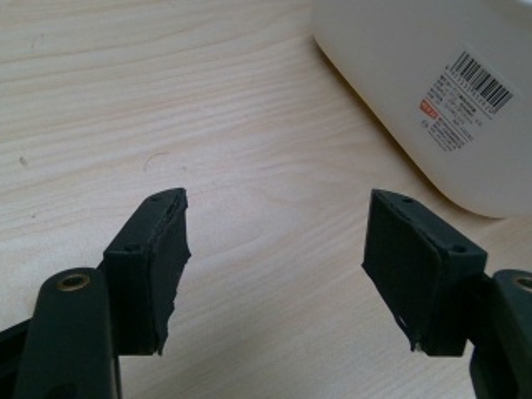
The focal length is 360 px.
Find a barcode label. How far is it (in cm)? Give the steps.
Location: (466, 68)
Endpoints: (457, 59), (503, 105)
Span in the image = √((503 − 457)² + (105 − 59)²) = 65 px
True span ≈ 2.4 cm
Depth = focal length × true span / span in the image = 360 × 2.4 / 65 = 13.3 cm
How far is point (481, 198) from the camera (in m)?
0.15
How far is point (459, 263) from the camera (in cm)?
7.0
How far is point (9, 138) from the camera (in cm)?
16.3
